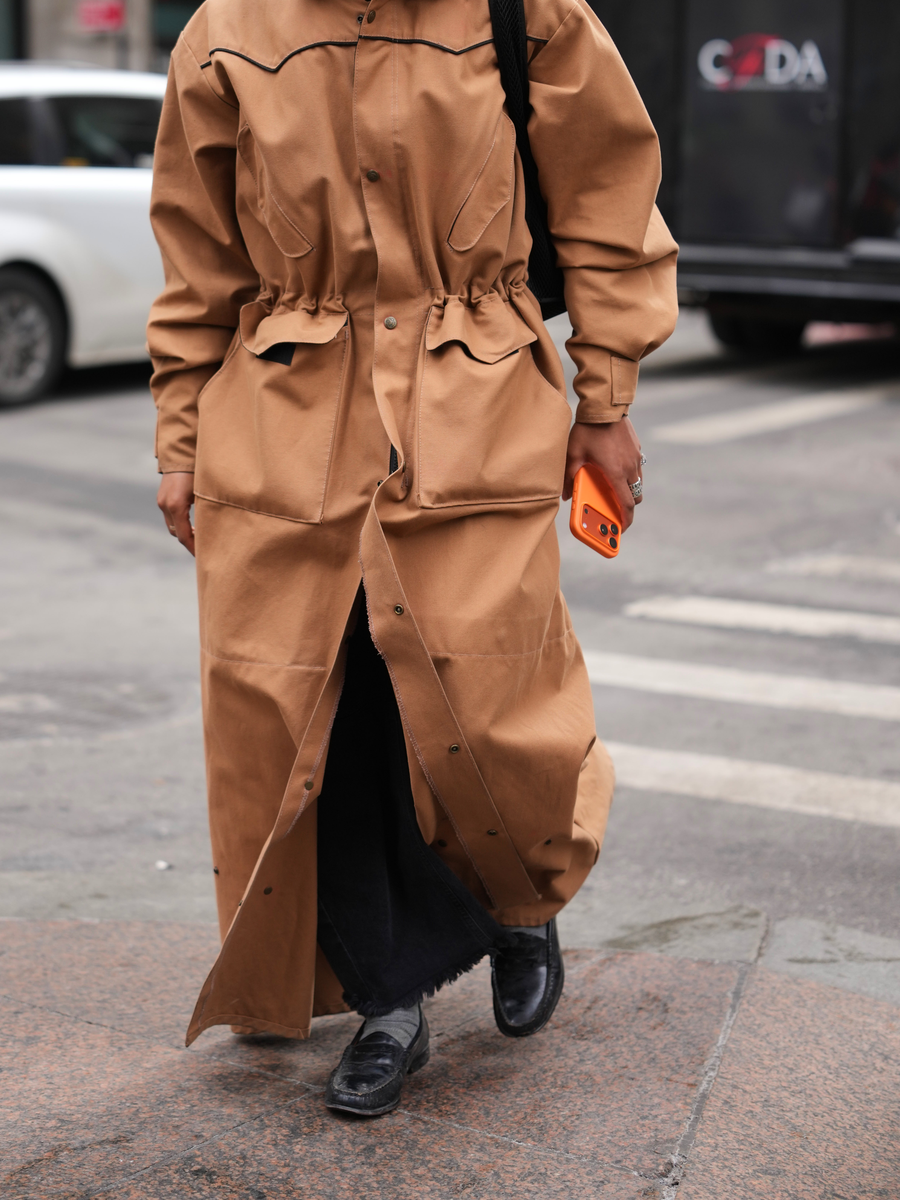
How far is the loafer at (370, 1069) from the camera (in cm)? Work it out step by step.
Endpoints: (421, 1008), (351, 1113)
Physical size ≈ 15.6 cm
Apparent size = sqrt((421 - 351)^2 + (1113 - 1008)^2) = 126 px
Focal length ≈ 2290 px
Depth = focal length * physical size / apparent size = 2290 * 15.6 / 126 = 283.5 cm
